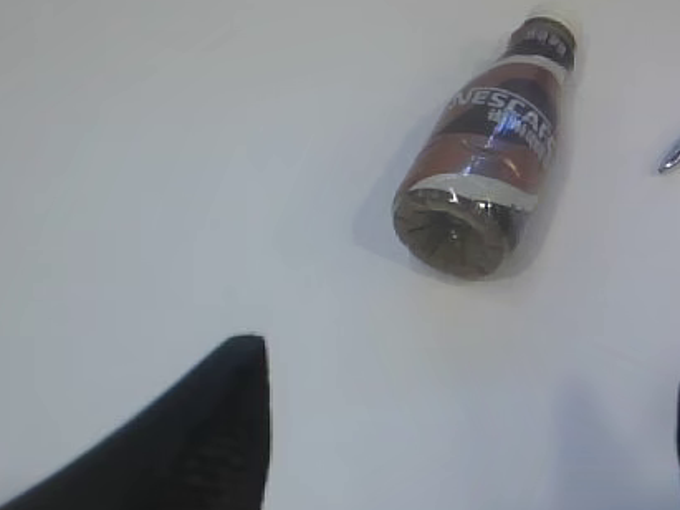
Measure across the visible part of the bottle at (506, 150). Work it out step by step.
Real span: about 5.5 cm
Edges: (441, 118), (549, 172)
Span in the image = sqrt((549 - 441)^2 + (172 - 118)^2) = 121 px
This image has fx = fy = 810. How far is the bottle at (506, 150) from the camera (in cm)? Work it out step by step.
Distance from the camera = focal length * real span / span in the image = 810 * 5.5 / 121 = 36.8 cm
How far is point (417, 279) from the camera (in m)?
0.375
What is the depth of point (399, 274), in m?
0.376
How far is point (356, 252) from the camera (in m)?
0.383
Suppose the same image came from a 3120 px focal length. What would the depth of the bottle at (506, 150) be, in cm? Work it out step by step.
Distance from the camera = focal length * real span / span in the image = 3120 * 5.5 / 121 = 141.8 cm
